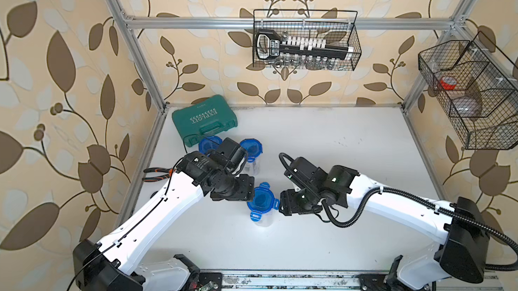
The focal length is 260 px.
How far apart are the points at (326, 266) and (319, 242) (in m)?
0.07
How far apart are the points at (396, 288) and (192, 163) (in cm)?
59.7
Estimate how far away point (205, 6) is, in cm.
91.6
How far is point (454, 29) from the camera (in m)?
0.94
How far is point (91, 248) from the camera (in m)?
0.41
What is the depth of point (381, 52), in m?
1.05
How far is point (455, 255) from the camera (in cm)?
42.9
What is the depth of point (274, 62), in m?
0.90
